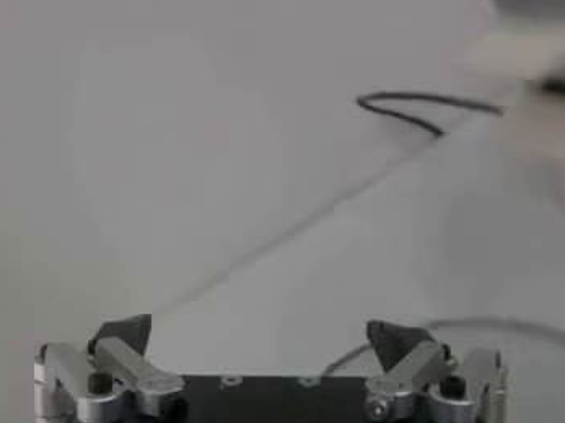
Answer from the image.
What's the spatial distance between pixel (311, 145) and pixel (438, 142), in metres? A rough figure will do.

around 0.16 m

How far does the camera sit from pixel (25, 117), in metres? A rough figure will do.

around 0.53 m

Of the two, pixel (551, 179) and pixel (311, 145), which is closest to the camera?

pixel (551, 179)

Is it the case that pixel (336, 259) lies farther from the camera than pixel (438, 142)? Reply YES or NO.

NO

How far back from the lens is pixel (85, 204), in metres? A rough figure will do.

around 0.58 m

